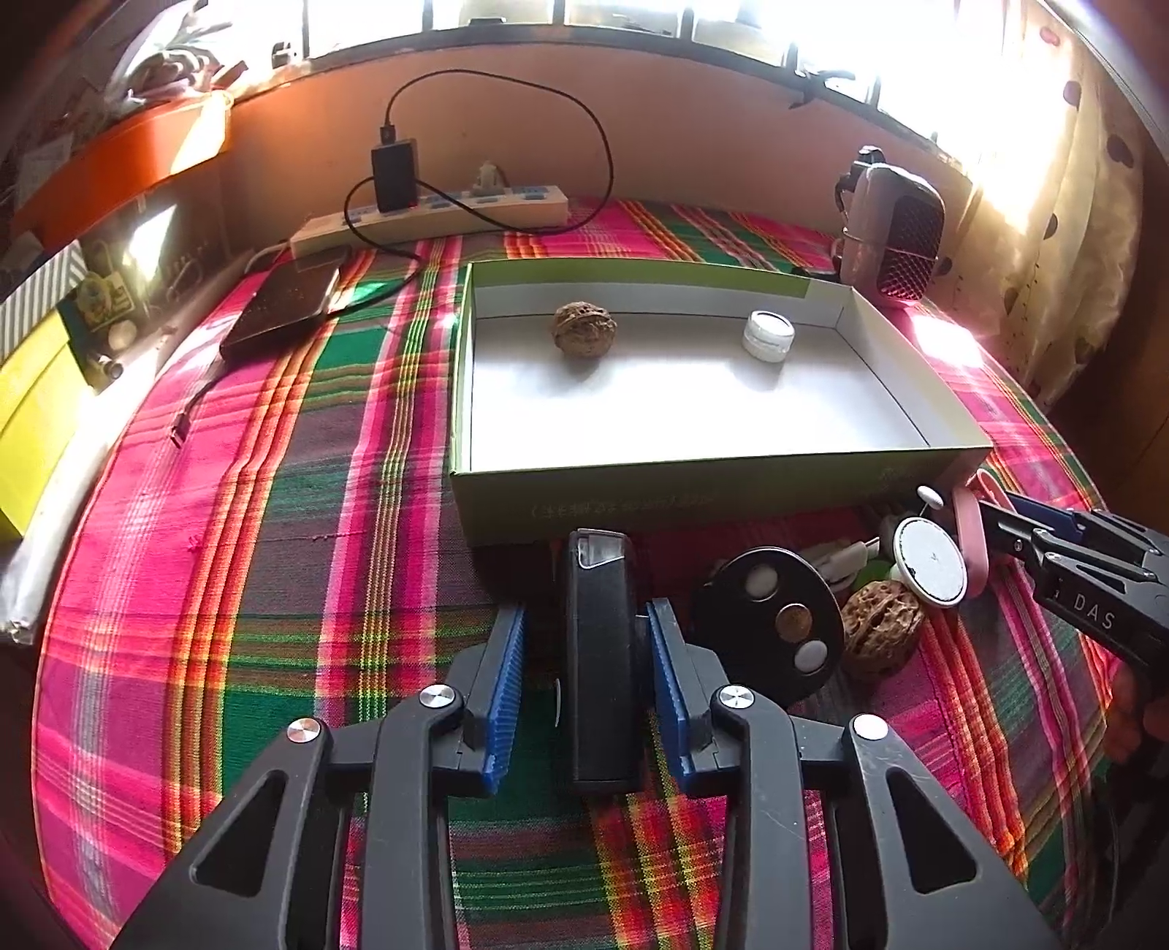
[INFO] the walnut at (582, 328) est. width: 29 mm
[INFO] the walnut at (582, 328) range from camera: 191 mm
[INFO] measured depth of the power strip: 328 mm
